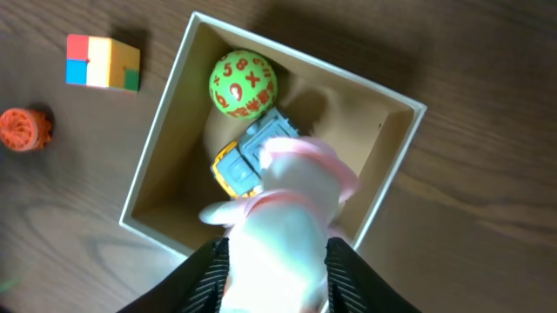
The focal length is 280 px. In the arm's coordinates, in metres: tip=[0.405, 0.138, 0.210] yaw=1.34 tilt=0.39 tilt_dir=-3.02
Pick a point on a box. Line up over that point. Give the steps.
Box: at (343, 109)
Going straight down, the gripper lands at: (304, 174)
Offset right in the picture ≈ 0.040 m
Offset up in the picture ≈ 0.071 m
Picture right, in the arm's axes = (cos(yaw), sin(yaw)) = (cos(1.34), sin(1.34)) = (0.229, 0.973)
Picture up, in the arm's axes = (-sin(yaw), cos(yaw)) = (-0.973, 0.229)
Move = offset right × picture right + offset up × picture up = 0.040 × (0.229, 0.973) + 0.071 × (-0.973, 0.229) = (-0.060, 0.055) m
New position = tip + move = (0.405, 0.138) + (-0.060, 0.055) = (0.345, 0.193) m
Length of the move = √((-0.060)² + 0.055²) = 0.081 m
Lined up already (within 0.02 m)? 0.081 ≥ 0.02, so no
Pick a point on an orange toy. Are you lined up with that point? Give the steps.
Orange toy: at (26, 126)
Going straight down, the gripper lands at: (304, 174)
Offset right in the picture ≈ -0.330 m
Offset up in the picture ≈ 0.053 m
Picture right, in the arm's axes = (cos(yaw), sin(yaw)) = (cos(1.34), sin(1.34)) = (0.229, 0.973)
Picture up, in the arm's axes = (-sin(yaw), cos(yaw)) = (-0.973, 0.229)
Move = offset right × picture right + offset up × picture up = -0.330 × (0.229, 0.973) + 0.053 × (-0.973, 0.229) = (-0.127, -0.309) m
New position = tip + move = (0.405, 0.138) + (-0.127, -0.309) = (0.278, -0.171) m
Length of the move = √((-0.127)² + (-0.309)²) = 0.334 m
Lined up (within 0.02 m)? 0.334 ≥ 0.02, so no
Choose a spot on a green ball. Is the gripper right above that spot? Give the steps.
Green ball: at (242, 83)
Going straight down, the gripper lands at: (304, 174)
Offset right in the picture ≈ -0.051 m
Offset up in the picture ≈ 0.088 m
Picture right, in the arm's axes = (cos(yaw), sin(yaw)) = (cos(1.34), sin(1.34)) = (0.229, 0.973)
Picture up, in the arm's axes = (-sin(yaw), cos(yaw)) = (-0.973, 0.229)
Move = offset right × picture right + offset up × picture up = -0.051 × (0.229, 0.973) + 0.088 × (-0.973, 0.229) = (-0.097, -0.029) m
New position = tip + move = (0.405, 0.138) + (-0.097, -0.029) = (0.308, 0.109) m
Length of the move = √((-0.097)² + (-0.029)²) = 0.101 m
Lined up (within 0.02 m)? 0.101 ≥ 0.02, so no
